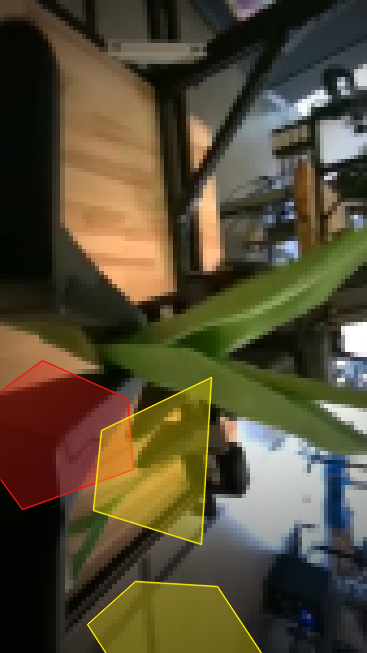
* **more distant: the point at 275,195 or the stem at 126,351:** the point at 275,195
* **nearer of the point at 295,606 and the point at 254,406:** the point at 254,406
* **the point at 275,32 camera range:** 0.45 m
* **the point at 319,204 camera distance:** 1.50 m
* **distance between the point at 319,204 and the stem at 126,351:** 1.63 m
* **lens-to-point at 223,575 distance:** 2.28 m
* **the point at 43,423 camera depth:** 0.07 m
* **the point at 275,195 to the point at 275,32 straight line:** 1.10 m
